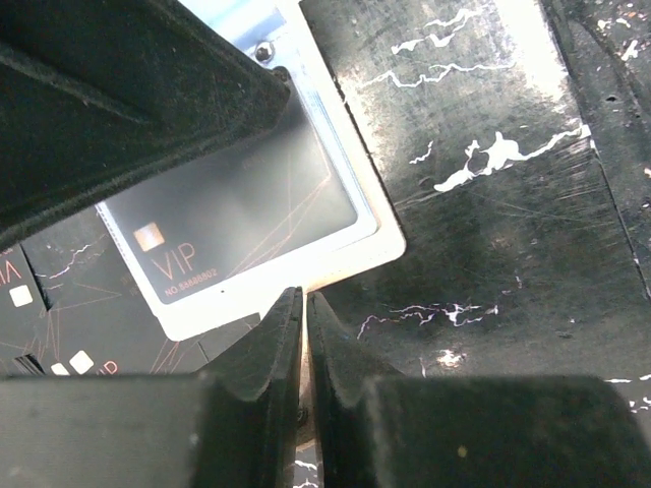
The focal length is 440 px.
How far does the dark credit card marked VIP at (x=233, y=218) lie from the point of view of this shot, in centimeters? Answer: That's 15.2 cm.
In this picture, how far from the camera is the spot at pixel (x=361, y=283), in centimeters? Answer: Roughly 15.6 cm.
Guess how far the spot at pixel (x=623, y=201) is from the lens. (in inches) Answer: Roughly 5.5 in from the viewpoint.
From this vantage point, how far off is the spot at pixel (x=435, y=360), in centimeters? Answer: Somewhere near 15.6 cm.
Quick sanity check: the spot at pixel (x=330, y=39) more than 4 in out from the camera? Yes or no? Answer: Yes.
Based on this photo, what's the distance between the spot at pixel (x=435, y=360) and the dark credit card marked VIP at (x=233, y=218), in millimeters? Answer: Approximately 87 mm.
